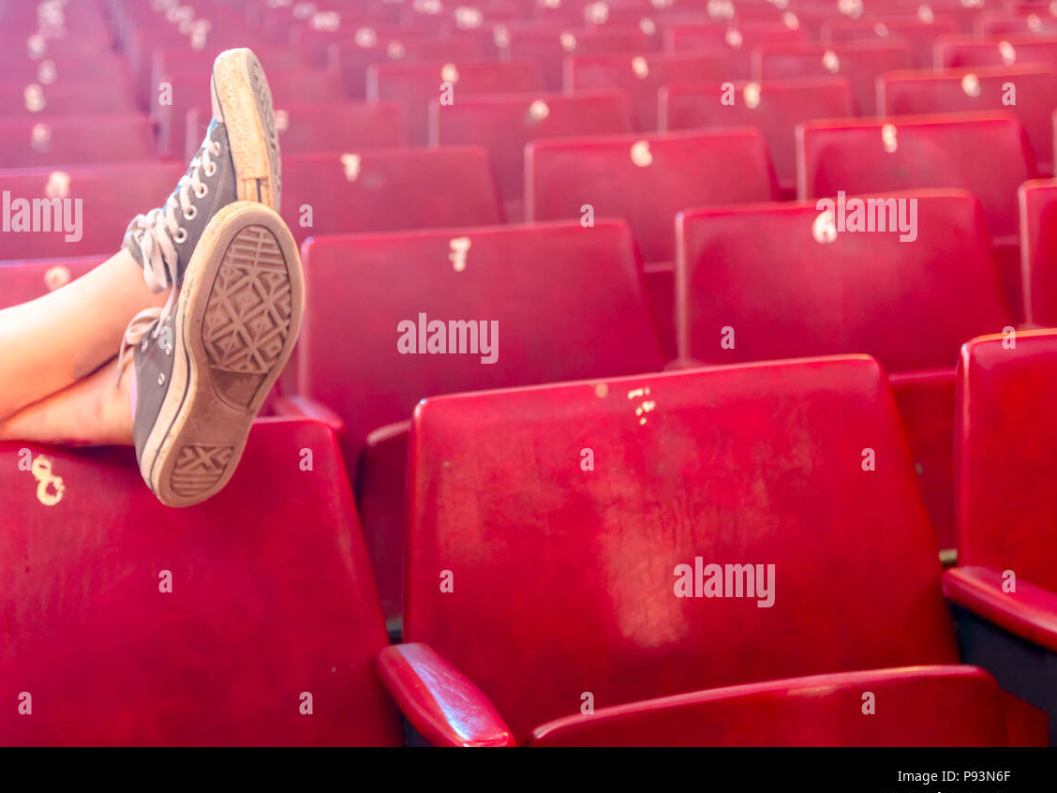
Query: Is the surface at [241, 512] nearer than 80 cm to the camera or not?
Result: no
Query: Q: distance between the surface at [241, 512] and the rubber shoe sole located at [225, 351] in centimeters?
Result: 14
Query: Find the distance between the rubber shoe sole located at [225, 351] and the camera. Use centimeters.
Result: 156
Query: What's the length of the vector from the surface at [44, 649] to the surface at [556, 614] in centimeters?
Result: 43
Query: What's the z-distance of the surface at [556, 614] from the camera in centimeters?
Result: 165
